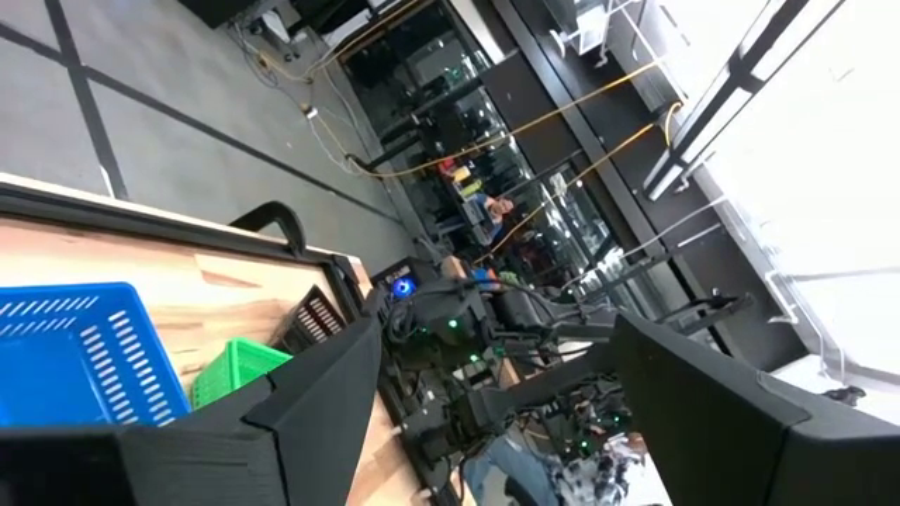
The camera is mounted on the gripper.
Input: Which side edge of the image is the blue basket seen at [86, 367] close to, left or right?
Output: left
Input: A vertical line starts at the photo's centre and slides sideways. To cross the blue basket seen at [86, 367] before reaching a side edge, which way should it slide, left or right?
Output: left
